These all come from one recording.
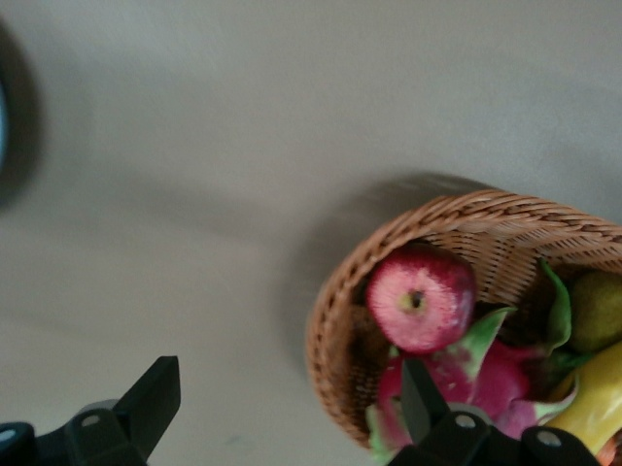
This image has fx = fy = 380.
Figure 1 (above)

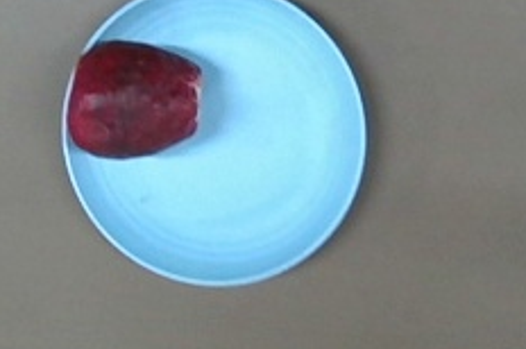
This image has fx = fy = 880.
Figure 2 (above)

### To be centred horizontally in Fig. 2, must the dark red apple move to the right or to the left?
Right.

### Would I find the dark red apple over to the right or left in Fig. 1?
Right.

